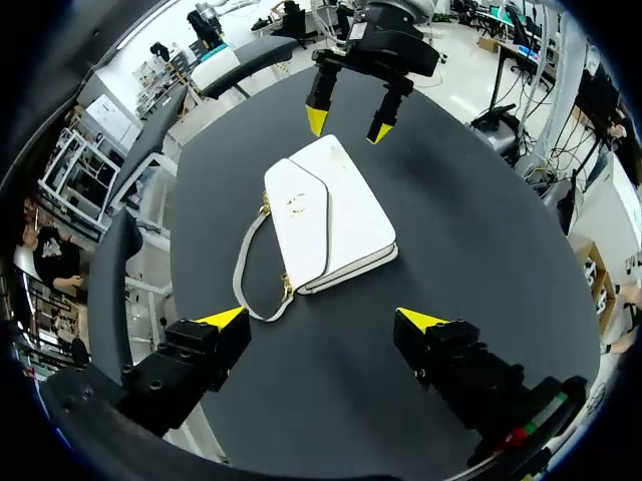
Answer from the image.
The bag at 326,225 is at a depth of 0.242 m.
The z-distance from the camera to the spot at pixel 374,198 is 0.237 m.
Along the camera's viewing axis, the spot at pixel 225,169 is 0.456 m out.
Along the camera's viewing axis, the spot at pixel 239,141 is 0.487 m out.
When the spot at pixel 193,309 and the spot at pixel 486,248 are compared by distance to the camera, the closer is the spot at pixel 486,248.
The estimated depth of the spot at pixel 322,420 from the camera is 0.205 m.
